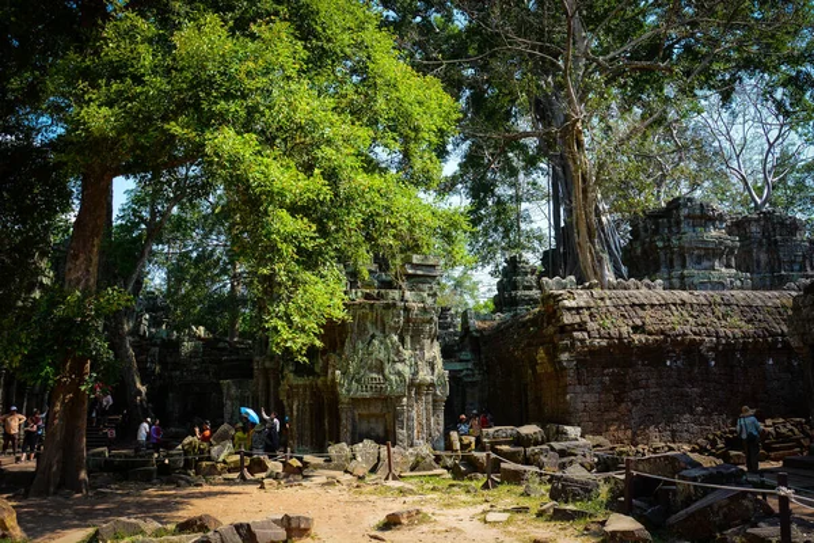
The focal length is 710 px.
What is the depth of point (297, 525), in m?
7.941
